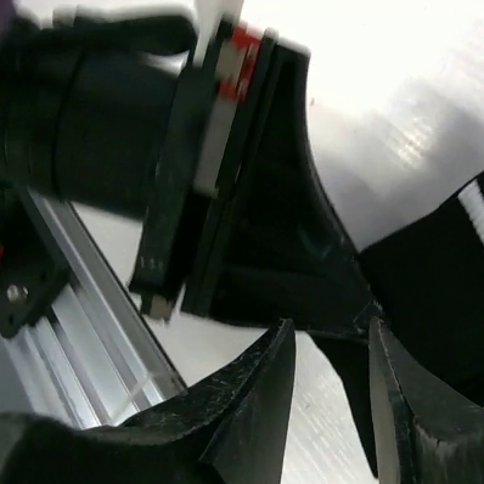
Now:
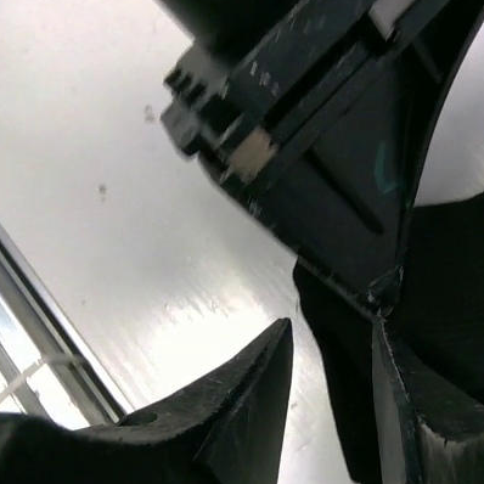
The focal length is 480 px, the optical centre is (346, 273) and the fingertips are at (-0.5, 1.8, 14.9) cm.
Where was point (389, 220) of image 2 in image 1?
[341, 272]
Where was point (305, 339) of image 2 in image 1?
[320, 361]
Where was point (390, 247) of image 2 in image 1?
[354, 289]
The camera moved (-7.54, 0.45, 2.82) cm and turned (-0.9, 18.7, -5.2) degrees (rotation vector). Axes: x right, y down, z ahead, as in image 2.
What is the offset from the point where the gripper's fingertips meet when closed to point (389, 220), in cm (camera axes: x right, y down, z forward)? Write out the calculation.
Same point in image 1: (341, 272)
Lens distortion: small
Corrected for the turn = (341, 272) rotated by (0.9, -18.7, 5.2) degrees = (179, 256)
Disparity in x = 179 − 389 = -210 px
Pixels from centre = 179 − 346 = -167 px
Depth = (focal length × move right − pixels from centre × move ahead) ÷ disparity = (480 × (-7.54) − (-167) × 2.82) ÷ (-210) = (-3619.2 − (-470.94)) ÷ (-210) = -3148.26 ÷ (-210) = 15.0 cm
Right of the camera = (x − centre x) × depth ÷ focal length = (389 − 346) × 15.0 ÷ 480 = 1.3 cm
Down from the camera = (y − centre y) × depth ÷ focal length = (220 − 273) × 15.0 ÷ 480 = -1.7 cm
Offset = (right, down, depth) − fingertips = (1.3, -1.7, 15.0) − (-0.5, 1.8, 14.9) = (1.8, -3.5, 0.1) cm
Between the fingers? no
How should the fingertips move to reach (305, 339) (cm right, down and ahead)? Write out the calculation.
Same point in image 1: (320, 361)
Lens distortion: small
Corrected for the turn = (320, 361) rotated by (0.9, -18.7, 5.2) degrees = (146, 349)
Disparity in x = 146 − 305 = -159 px
Pixels from centre = 146 − 346 = -200 px
Depth = (focal length × move right − pixels from centre × move ahead) ÷ disparity = (480 × (-7.54) − (-200) × 2.82) ÷ (-159) = (-3619.2 − (-564)) ÷ (-159) = -3055.2 ÷ (-159) = 19.2 cm
Right of the camera = (x − centre x) × depth ÷ focal length = (305 − 346) × 19.2 ÷ 480 = -1.6 cm
Down from the camera = (y − centre y) × depth ÷ focal length = (339 − 273) × 19.2 ÷ 480 = 2.6 cm
Offset = (right, down, depth) − fingertips = (-1.6, 2.6, 19.2) − (-0.5, 1.8, 14.9) = (-1.1, 0.8, 4.3) cm
Between the fingers? no
